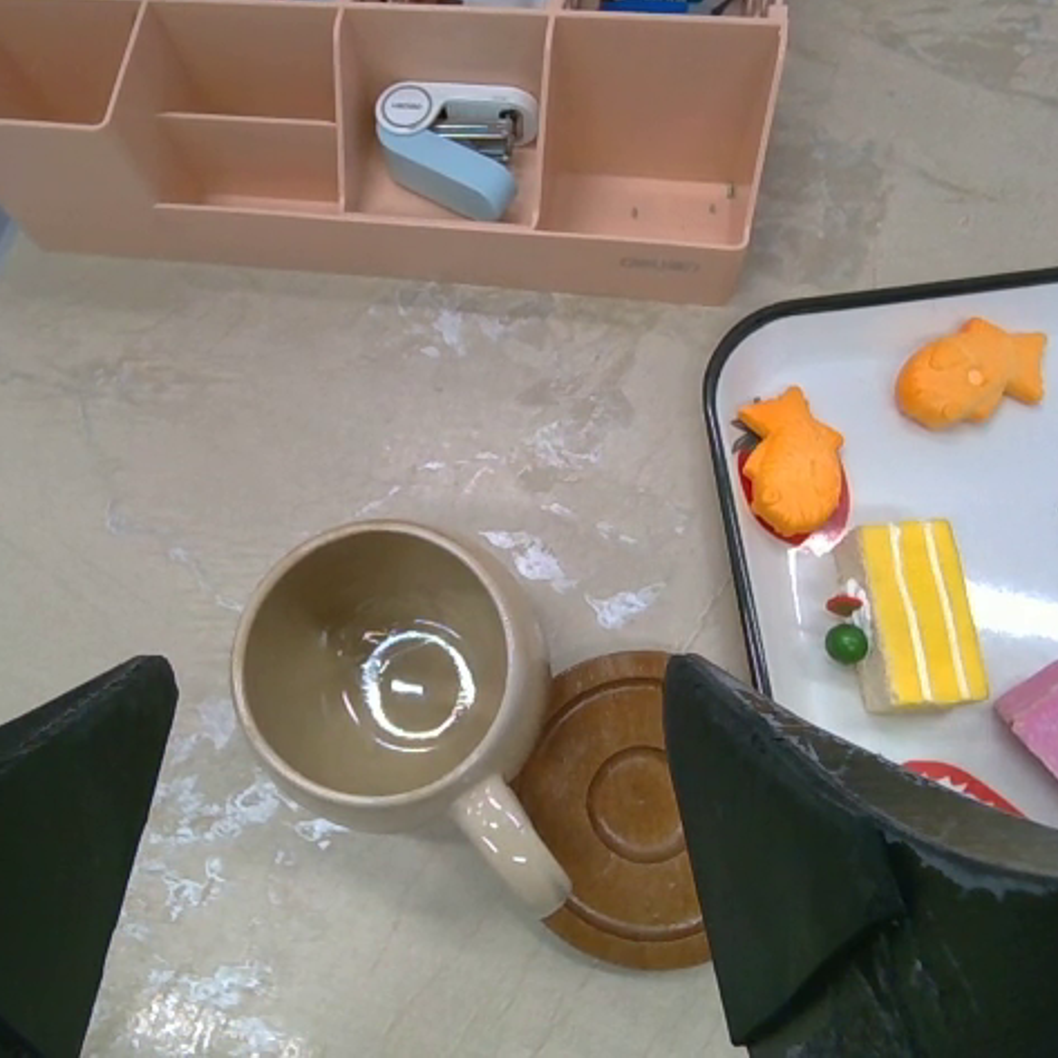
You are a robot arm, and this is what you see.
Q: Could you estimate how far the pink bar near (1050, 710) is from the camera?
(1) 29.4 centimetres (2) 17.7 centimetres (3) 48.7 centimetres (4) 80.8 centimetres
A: (1) 29.4 centimetres
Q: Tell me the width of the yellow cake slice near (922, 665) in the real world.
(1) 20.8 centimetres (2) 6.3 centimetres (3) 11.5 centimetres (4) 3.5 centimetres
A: (4) 3.5 centimetres
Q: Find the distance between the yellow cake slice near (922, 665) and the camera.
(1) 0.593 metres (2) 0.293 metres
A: (2) 0.293 metres
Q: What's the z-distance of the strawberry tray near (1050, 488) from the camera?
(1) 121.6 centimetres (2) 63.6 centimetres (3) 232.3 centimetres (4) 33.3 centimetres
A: (4) 33.3 centimetres
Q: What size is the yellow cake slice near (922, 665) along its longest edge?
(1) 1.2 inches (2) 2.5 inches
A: (2) 2.5 inches
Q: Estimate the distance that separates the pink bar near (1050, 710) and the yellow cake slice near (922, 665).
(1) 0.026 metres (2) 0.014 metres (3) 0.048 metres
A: (3) 0.048 metres
